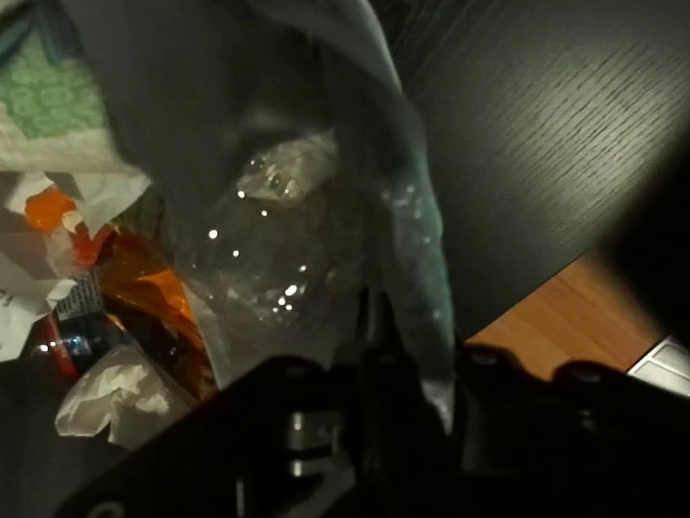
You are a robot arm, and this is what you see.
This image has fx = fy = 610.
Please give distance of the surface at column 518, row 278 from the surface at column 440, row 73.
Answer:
19.3 cm.
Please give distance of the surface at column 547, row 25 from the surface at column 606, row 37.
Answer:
4.1 cm.
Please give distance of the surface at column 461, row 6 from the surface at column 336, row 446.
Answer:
40.5 cm.
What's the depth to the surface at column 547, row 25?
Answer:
45.0 cm.
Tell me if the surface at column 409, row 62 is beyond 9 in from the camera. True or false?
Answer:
True.
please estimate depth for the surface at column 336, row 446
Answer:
12.4 cm.
